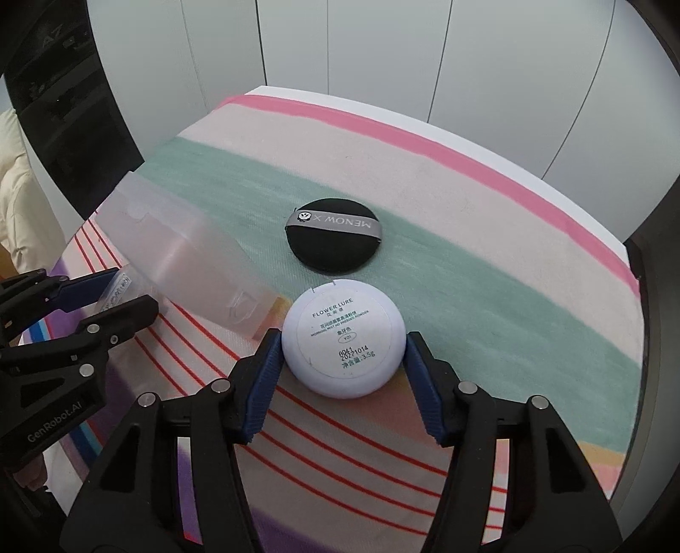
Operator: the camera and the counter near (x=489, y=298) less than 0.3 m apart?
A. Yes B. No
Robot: A
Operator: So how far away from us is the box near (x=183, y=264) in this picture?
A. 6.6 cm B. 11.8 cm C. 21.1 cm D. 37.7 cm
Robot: A
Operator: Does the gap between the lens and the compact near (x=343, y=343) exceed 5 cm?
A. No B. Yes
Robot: B
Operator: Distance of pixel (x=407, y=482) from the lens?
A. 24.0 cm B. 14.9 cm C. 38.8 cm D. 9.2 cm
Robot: D
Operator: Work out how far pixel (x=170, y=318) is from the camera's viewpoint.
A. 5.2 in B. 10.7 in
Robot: A
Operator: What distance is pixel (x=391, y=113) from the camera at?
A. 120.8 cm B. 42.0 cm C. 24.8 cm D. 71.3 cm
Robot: C
